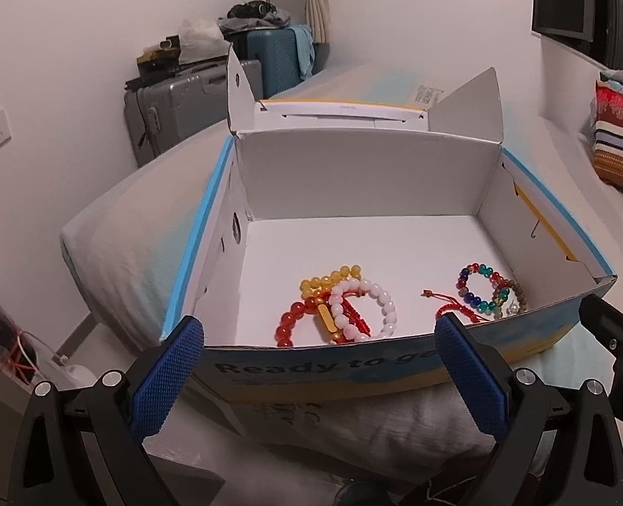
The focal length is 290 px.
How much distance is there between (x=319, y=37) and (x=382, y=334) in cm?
130.8

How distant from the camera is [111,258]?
33.4cm

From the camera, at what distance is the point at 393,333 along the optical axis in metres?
0.252

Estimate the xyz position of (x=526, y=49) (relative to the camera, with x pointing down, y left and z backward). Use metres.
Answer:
(-0.895, -0.958, -0.760)

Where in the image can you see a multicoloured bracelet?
[484, 289]

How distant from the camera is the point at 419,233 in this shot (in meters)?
0.346

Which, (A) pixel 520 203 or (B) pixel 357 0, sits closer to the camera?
(A) pixel 520 203

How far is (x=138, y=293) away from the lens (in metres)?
0.311

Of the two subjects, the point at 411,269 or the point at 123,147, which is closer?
the point at 411,269

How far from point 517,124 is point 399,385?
3.681ft

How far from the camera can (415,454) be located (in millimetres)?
207

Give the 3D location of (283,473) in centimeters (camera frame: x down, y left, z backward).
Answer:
(56.9, 7.4, -58.1)

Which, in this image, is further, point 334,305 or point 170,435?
point 170,435

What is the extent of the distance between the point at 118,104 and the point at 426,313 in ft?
3.251

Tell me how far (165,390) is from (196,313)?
0.090 metres

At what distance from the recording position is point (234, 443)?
2.076 feet

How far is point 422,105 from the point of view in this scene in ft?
2.856

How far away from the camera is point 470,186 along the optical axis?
339mm

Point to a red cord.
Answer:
[451,310]
